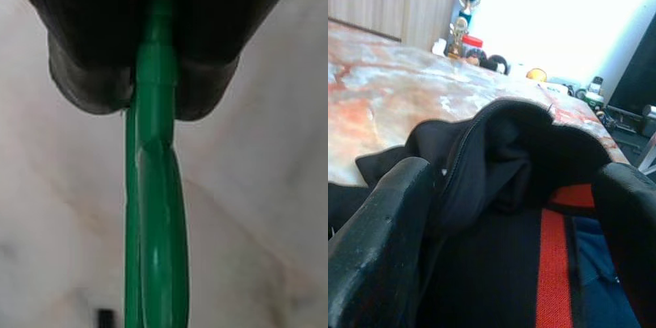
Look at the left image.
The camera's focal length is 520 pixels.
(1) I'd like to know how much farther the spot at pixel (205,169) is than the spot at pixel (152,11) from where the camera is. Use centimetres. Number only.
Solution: 54.1
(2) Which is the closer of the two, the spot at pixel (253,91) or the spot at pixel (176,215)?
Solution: spot at pixel (176,215)
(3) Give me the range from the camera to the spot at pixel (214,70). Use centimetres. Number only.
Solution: 7.5
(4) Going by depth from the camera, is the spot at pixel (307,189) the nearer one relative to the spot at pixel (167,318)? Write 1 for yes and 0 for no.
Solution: 0
